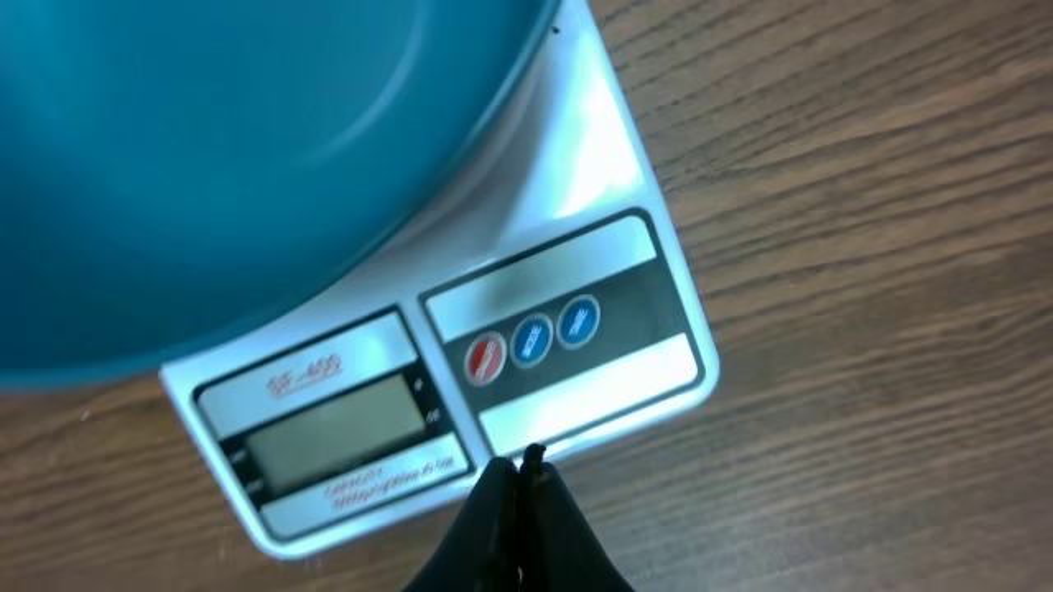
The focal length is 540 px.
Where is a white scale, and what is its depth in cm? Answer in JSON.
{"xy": [560, 329], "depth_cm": 15.2}
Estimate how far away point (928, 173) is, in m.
0.16
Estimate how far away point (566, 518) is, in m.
0.07
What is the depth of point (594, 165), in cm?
14.4
